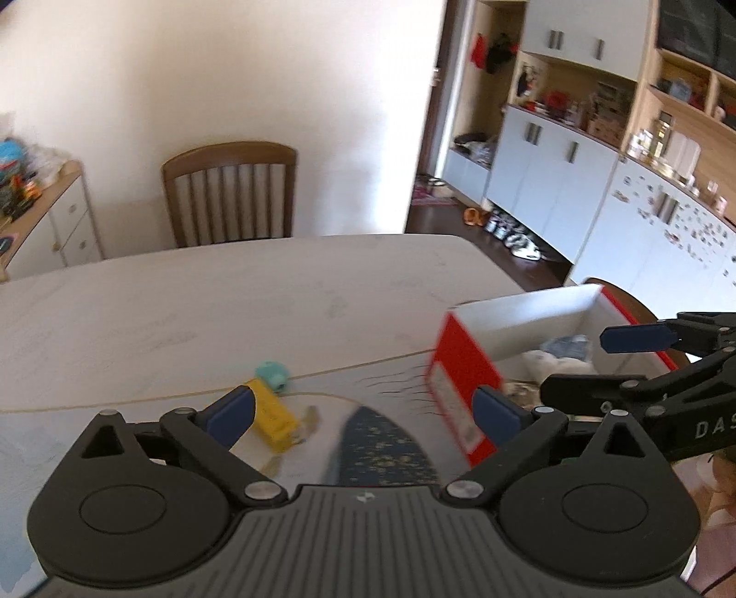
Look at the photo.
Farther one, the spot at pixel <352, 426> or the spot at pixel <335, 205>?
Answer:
The spot at pixel <335, 205>.
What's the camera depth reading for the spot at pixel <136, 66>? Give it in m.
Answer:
Approx. 0.69 m.
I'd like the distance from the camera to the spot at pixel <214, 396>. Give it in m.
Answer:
Approx. 0.34 m.
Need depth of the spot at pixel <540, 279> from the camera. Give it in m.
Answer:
Approx. 2.09 m.
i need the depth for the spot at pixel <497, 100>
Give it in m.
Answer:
Approx. 2.52 m.
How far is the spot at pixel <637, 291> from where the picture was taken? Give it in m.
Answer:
Approx. 1.48 m.
